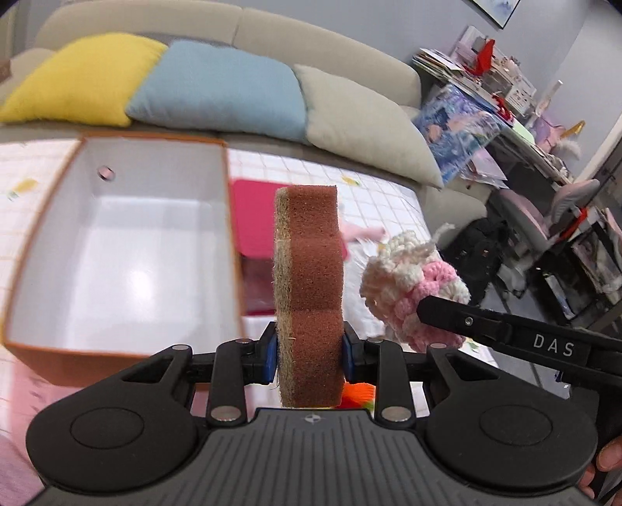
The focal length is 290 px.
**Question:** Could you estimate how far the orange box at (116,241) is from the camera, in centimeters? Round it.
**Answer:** 33cm

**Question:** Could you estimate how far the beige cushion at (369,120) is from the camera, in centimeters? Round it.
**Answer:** 69cm

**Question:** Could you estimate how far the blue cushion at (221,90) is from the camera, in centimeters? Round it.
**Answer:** 54cm

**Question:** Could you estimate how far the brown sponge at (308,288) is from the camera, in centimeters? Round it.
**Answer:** 13cm

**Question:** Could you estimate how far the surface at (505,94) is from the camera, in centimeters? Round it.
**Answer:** 126cm

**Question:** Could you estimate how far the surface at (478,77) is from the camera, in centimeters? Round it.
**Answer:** 124cm

